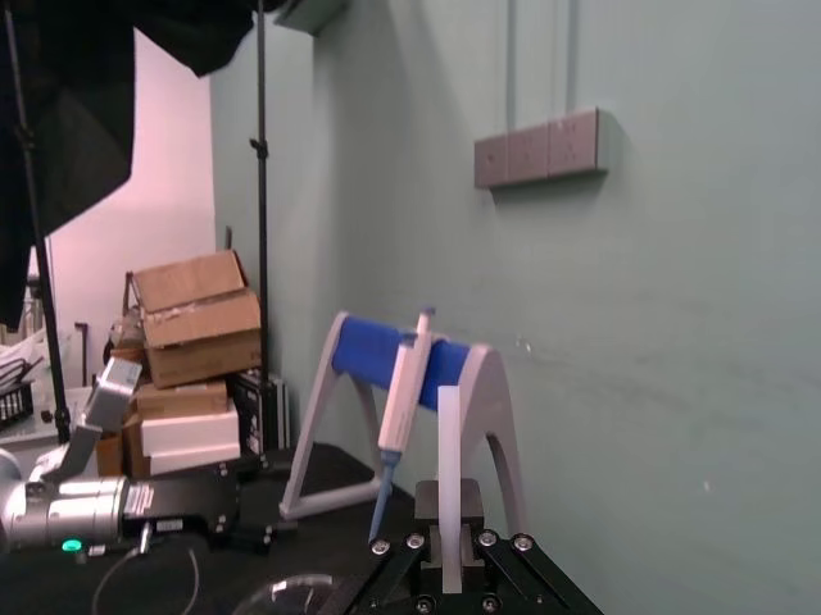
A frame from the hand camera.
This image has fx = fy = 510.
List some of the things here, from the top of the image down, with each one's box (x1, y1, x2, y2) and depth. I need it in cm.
black cloth: [0, 0, 253, 327]; 112.8 cm
pink wall socket: [548, 110, 599, 177]; 75.4 cm
pink wall socket: [508, 124, 548, 183]; 82.6 cm
pink wall socket: [475, 135, 508, 188]; 89.6 cm
cardboard box: [133, 251, 260, 388]; 177.9 cm
pipette: [368, 309, 434, 542]; 49.5 cm
blue and white pipette stand: [280, 313, 529, 534]; 61.6 cm
cardboard box: [135, 381, 228, 420]; 169.3 cm
black plastic crate: [0, 383, 33, 432]; 116.2 cm
white box: [141, 402, 239, 456]; 170.5 cm
white box: [150, 442, 240, 475]; 168.9 cm
black cloth: [0, 445, 413, 615]; 61.6 cm

